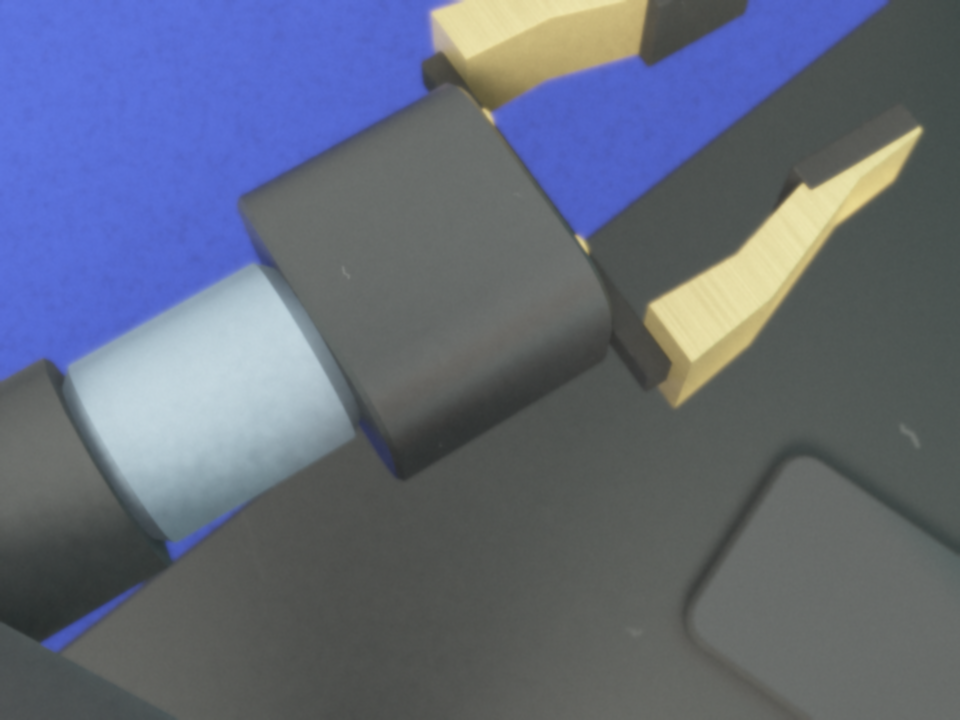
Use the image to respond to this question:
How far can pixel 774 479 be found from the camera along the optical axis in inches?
16.84

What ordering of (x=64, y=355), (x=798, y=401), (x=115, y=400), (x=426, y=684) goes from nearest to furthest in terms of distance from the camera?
(x=115, y=400) < (x=426, y=684) < (x=798, y=401) < (x=64, y=355)

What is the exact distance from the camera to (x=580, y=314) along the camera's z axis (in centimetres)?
24.3

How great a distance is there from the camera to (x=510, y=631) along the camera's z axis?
41.7cm

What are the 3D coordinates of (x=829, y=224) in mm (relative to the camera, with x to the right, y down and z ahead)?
(72, -28, 263)

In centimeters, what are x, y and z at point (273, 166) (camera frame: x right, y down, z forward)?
(-20.6, -19.3, 126.6)

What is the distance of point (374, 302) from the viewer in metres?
0.238

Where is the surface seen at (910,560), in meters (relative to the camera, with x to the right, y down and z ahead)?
(0.143, 0.067, 0.422)

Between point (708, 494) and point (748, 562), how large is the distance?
0.090 ft

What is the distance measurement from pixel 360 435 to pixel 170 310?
0.188 metres

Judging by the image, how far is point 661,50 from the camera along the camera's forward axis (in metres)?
0.291

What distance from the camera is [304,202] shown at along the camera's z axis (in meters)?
0.246

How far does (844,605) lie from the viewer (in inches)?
16.42

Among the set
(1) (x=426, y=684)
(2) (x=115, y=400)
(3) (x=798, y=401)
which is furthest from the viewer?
(3) (x=798, y=401)

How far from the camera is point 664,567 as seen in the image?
426 mm

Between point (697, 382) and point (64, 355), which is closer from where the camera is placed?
point (697, 382)

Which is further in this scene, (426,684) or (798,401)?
(798,401)

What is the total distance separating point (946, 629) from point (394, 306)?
265mm

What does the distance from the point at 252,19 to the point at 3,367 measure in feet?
1.419

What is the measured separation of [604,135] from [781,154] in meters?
0.839

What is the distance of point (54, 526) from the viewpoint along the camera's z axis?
226 millimetres

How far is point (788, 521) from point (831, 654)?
4.5 centimetres

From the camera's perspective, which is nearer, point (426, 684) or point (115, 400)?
point (115, 400)
